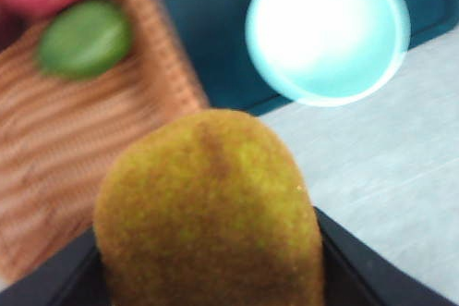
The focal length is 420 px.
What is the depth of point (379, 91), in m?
0.390
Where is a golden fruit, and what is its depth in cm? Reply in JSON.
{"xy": [207, 226], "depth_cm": 8.6}
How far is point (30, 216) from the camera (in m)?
0.359
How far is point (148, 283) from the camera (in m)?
0.086
